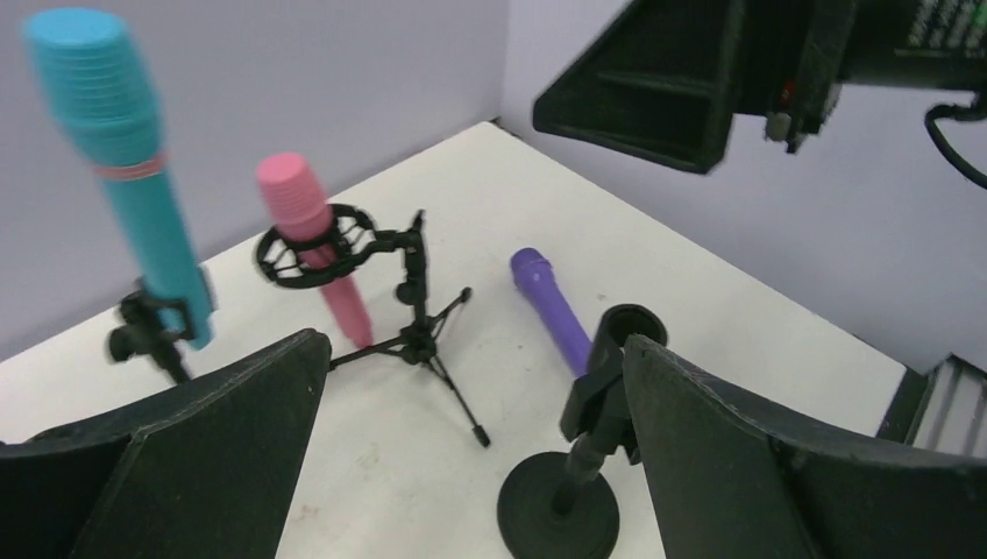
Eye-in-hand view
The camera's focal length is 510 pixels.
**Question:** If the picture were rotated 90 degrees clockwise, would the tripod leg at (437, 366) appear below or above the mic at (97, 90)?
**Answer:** below

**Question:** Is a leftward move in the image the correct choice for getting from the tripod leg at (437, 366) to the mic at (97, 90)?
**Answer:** yes

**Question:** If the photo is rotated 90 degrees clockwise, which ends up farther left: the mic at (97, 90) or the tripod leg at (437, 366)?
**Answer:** the tripod leg

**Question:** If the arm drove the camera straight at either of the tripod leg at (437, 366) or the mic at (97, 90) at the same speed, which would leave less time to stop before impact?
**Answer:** the mic

